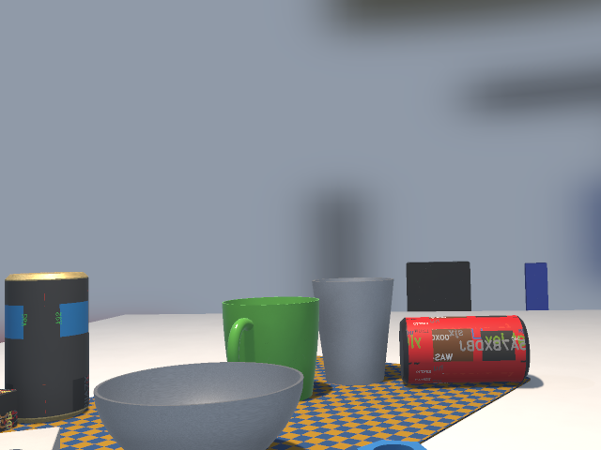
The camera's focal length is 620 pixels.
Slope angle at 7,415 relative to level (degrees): 90
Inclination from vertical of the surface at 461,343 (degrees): 19
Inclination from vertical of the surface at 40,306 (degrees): 0
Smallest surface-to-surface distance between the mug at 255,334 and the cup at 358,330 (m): 0.014
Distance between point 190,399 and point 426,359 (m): 0.242
